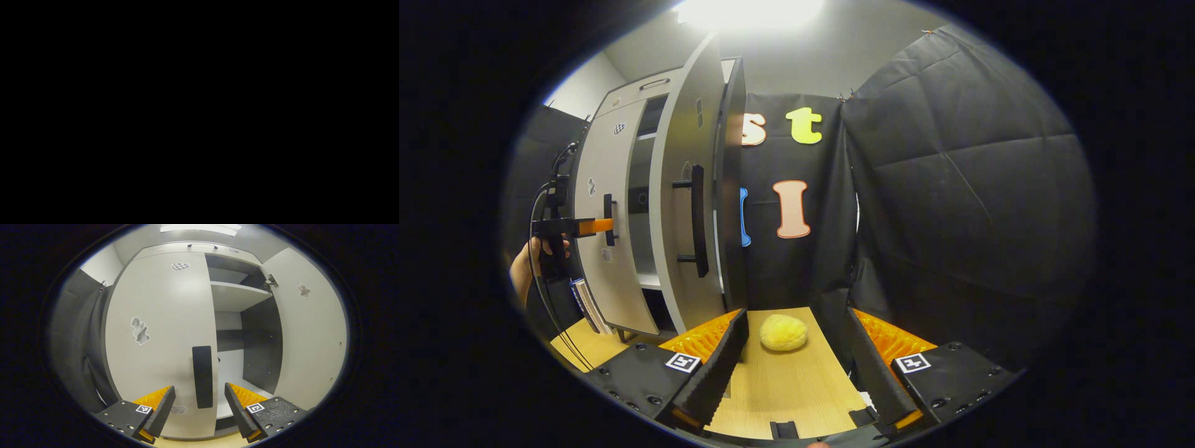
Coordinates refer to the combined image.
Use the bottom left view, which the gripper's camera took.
Q1. Next: the pale shelf seen at x=236, y=295 or the spot at x=168, y=354, which is closer to the camera? Use a full sentence.
A1. Between the pale shelf seen at x=236, y=295 and the spot at x=168, y=354, the lens is nearest to the spot at x=168, y=354.

Q2. What's the distance from my viewpoint to the spot at x=266, y=279? Use a full sentence.
A2. In this image, the depth of the spot at x=266, y=279 is roughly 243 millimetres.

Q3. Between the spot at x=236, y=394 and the spot at x=185, y=281, which is at greater depth? Use a full sentence.
A3. Comparing the spot at x=236, y=394 with the spot at x=185, y=281, the object at greater depth is the spot at x=185, y=281.

Q4. Distance of the spot at x=140, y=284 from the lens? Use a full sentence.
A4. From the viewpoint of this photo, the spot at x=140, y=284 is 179 millimetres away.

